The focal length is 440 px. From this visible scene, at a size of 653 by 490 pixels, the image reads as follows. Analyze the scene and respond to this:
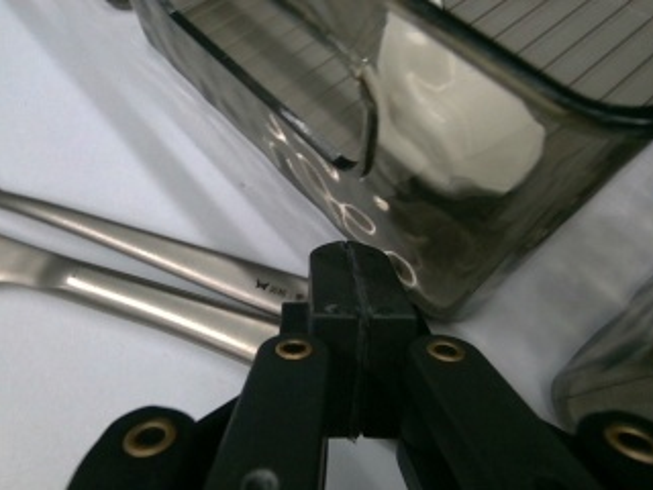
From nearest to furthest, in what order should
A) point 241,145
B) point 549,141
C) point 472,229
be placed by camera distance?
point 549,141 → point 472,229 → point 241,145

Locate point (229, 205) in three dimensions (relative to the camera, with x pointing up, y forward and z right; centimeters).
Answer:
(1.2, 12.9, -2.9)

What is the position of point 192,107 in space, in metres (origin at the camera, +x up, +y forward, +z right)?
(0.046, 0.144, -0.044)

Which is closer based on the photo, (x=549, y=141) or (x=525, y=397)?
(x=549, y=141)

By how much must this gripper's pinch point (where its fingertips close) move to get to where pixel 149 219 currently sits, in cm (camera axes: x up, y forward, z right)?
(1.6, 1.4, -5.4)

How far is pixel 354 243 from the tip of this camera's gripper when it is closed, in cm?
1.2

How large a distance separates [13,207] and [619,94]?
19.2 centimetres

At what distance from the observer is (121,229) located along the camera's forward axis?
122 millimetres

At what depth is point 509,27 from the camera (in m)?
0.160

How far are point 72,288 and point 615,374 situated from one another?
0.402ft

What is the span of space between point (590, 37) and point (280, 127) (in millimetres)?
121

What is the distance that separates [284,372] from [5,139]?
0.137 m

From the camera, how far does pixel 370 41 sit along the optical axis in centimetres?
6.6

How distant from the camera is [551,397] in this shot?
108 millimetres

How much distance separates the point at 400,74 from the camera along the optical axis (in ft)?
0.216

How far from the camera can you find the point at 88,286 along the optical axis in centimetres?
11.5

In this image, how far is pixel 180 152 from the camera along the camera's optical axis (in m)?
0.137

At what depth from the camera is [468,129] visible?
63 mm

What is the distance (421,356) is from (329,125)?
9.3cm

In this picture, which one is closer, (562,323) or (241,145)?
(562,323)

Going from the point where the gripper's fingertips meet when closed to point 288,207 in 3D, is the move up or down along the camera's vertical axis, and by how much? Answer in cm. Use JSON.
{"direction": "up", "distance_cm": 1.9}

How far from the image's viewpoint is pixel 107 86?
0.148 metres

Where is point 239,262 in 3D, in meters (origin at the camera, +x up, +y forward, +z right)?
(-0.005, 0.119, -0.024)

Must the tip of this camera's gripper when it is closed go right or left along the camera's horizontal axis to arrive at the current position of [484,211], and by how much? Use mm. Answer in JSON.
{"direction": "right", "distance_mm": 24}

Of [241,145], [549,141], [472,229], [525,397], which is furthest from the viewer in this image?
[241,145]

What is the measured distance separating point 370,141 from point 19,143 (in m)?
0.122

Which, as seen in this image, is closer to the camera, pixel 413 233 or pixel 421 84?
pixel 421 84
